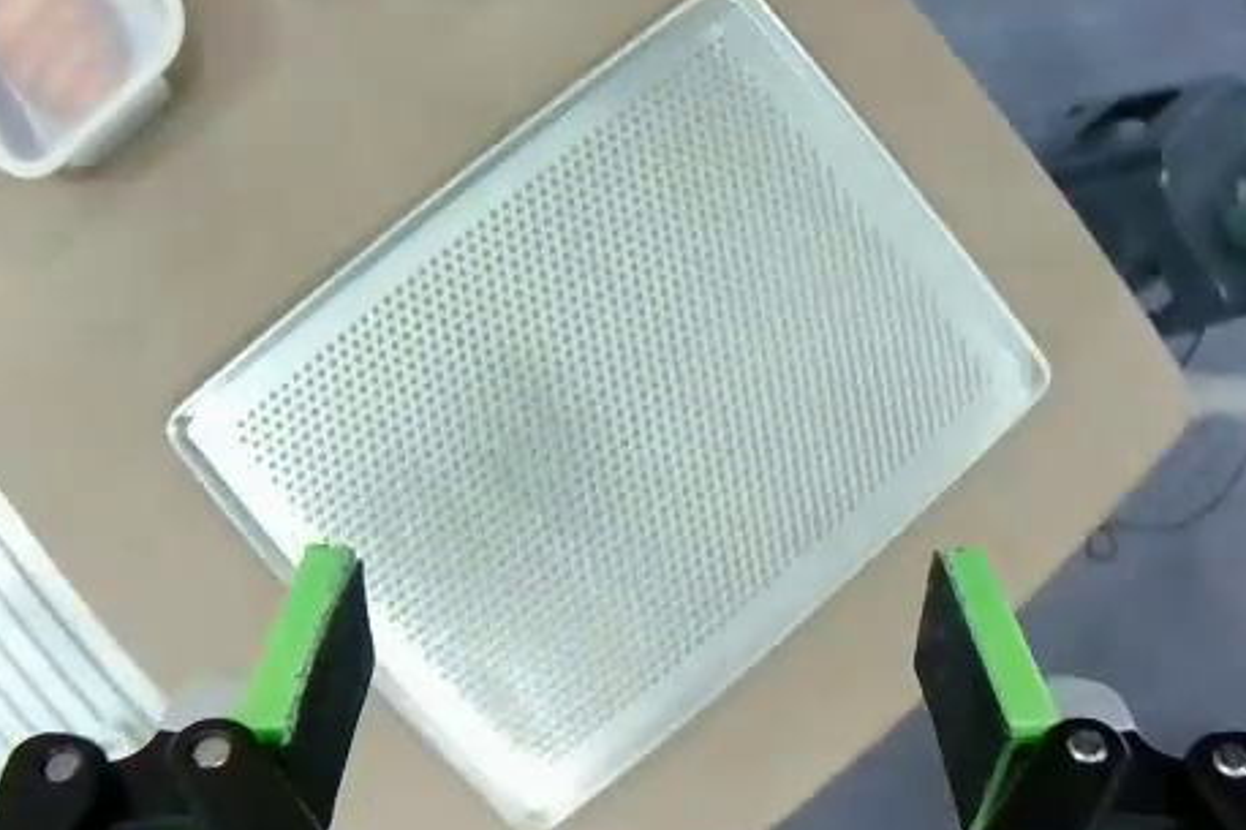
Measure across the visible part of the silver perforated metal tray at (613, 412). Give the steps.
Real size ≈ 30.8 cm
Edges: (441, 190), (798, 622)
Apparent size = sqrt((798 - 441)^2 + (622 - 190)^2) = 560 px
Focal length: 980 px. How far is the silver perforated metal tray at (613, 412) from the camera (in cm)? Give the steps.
Depth = focal length * real size / apparent size = 980 * 30.8 / 560 = 53.9 cm
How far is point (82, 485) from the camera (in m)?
0.48
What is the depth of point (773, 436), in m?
0.53
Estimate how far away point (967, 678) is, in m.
0.11
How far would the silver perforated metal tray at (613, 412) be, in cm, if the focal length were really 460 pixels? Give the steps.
Depth = focal length * real size / apparent size = 460 * 30.8 / 560 = 25.3 cm
